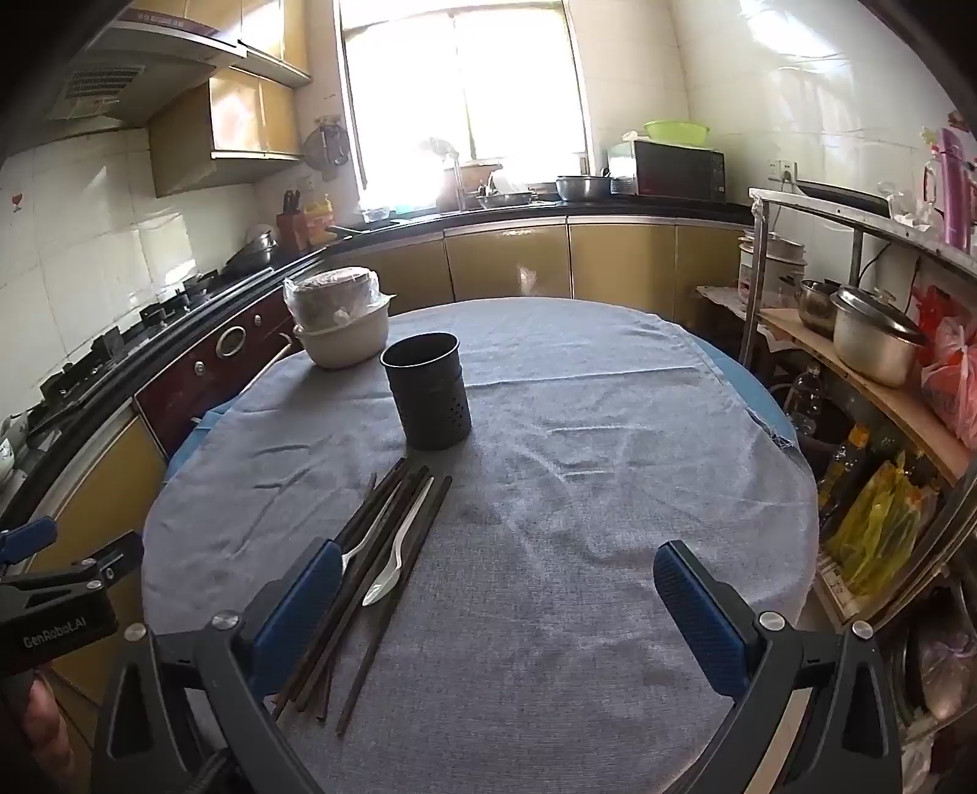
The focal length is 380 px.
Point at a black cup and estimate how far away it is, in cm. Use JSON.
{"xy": [422, 365], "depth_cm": 33.3}
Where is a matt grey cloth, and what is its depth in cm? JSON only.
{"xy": [534, 662], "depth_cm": 20.5}
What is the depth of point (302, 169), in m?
1.334
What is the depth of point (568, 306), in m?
0.709
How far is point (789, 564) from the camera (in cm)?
21.6
